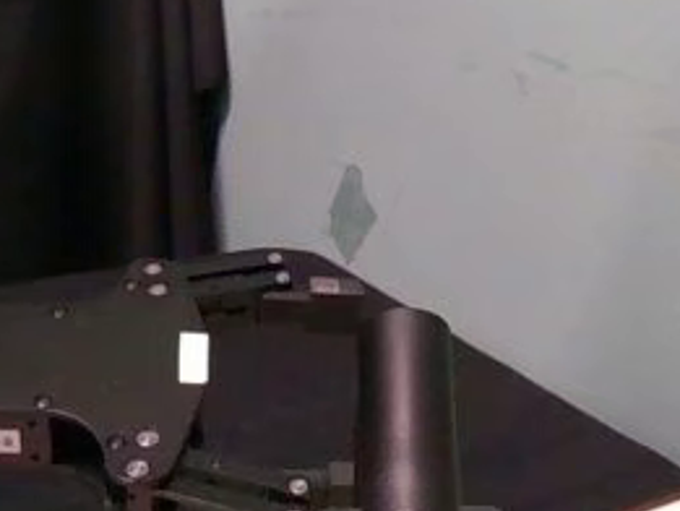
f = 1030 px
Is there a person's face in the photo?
No, there isn't.
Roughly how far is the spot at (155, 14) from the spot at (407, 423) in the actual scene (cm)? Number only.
80.6
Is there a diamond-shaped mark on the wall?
Yes, there is.
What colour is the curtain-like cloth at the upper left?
The cloth is black.
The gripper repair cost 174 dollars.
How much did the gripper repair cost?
The gripper repair cost 174 dollars.
